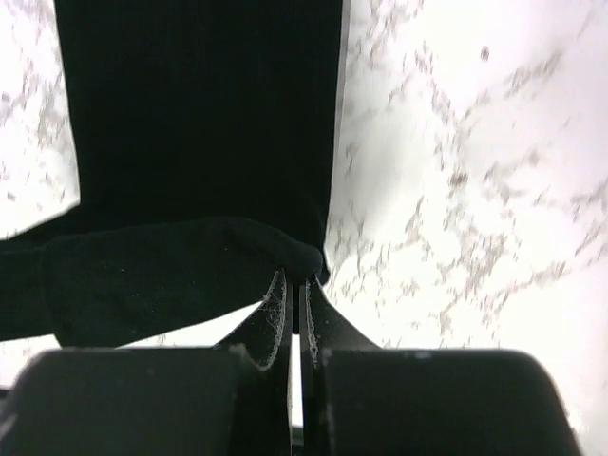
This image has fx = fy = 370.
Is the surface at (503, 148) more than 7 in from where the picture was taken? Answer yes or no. Yes
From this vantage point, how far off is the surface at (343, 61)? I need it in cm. 26.3 cm
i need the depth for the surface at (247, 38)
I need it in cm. 26.3 cm
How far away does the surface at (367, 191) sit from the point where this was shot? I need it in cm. 28.2 cm
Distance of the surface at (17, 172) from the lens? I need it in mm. 342 mm
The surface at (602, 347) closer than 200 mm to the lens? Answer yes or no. No
